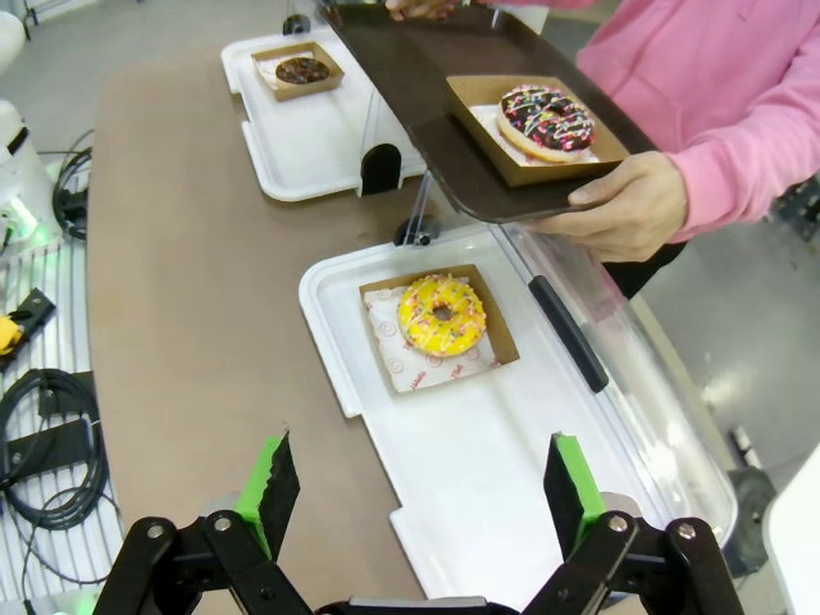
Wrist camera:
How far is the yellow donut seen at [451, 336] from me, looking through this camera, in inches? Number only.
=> 19.0
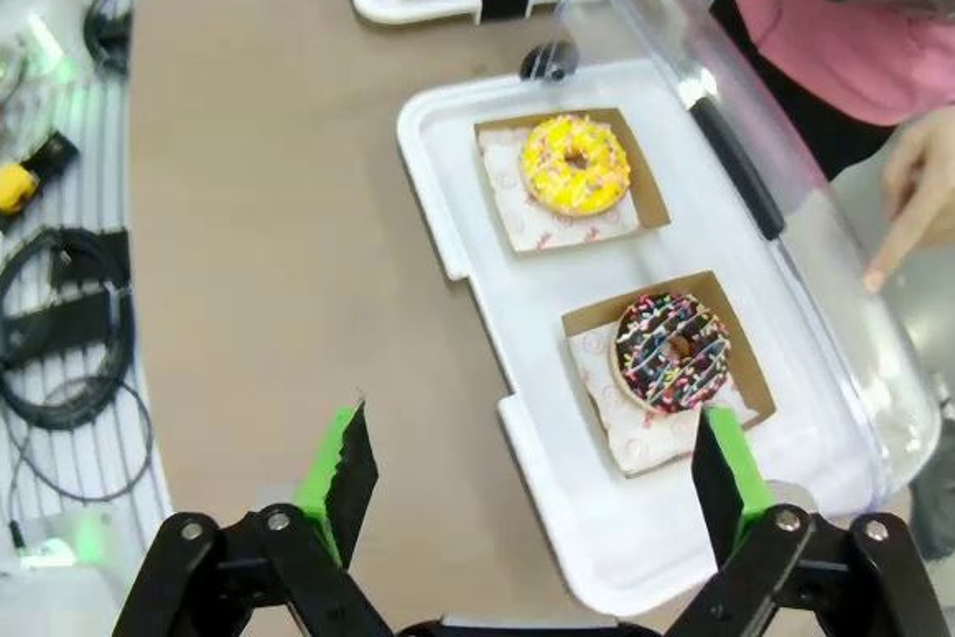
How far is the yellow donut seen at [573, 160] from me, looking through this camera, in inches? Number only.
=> 20.5
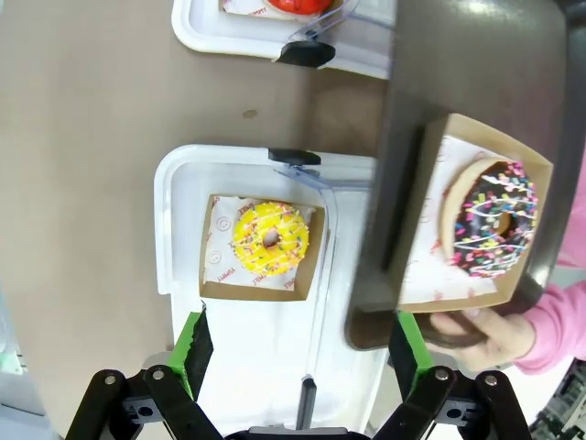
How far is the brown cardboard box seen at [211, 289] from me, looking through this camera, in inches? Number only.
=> 15.9
